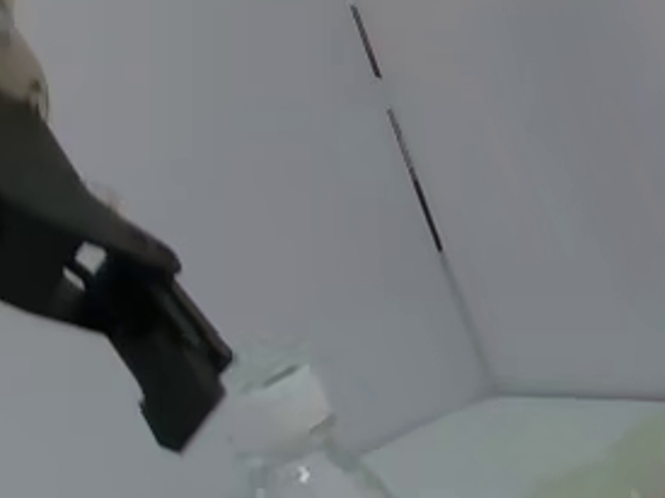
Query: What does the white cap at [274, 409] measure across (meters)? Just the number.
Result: 0.022
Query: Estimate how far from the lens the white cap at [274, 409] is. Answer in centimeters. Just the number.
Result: 44.0
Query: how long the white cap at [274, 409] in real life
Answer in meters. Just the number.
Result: 0.032
